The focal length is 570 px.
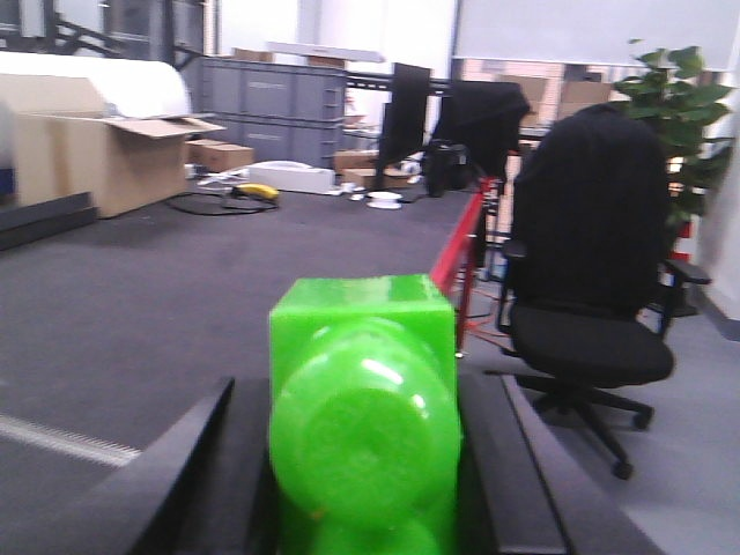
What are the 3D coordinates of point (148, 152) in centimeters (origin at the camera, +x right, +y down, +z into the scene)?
(-58.3, -28.1, 160.8)

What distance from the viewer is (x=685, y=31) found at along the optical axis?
10.856ft

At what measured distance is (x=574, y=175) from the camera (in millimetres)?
2028

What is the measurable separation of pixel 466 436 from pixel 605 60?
3879 mm

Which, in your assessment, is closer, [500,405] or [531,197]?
[500,405]

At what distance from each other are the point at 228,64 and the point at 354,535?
245.1 centimetres

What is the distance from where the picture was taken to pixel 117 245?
130.2 cm

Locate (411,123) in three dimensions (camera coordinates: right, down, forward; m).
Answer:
(0.195, -0.448, 1.973)

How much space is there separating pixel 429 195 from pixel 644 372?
891 mm

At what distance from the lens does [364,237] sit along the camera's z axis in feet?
4.76

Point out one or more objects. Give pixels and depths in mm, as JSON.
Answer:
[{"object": "bright green block", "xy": [363, 428], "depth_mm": 82}, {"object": "dark grey conveyor belt", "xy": [152, 302], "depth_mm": 989}, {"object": "cardboard box", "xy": [104, 156], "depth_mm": 1423}]

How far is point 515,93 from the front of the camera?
2447 mm

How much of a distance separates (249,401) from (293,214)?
1.56 m

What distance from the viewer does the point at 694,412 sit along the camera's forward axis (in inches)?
86.64

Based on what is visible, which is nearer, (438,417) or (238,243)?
(438,417)

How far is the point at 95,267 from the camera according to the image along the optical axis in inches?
45.50

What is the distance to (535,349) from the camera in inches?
68.35

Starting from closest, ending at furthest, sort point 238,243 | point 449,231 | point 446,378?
1. point 446,378
2. point 238,243
3. point 449,231
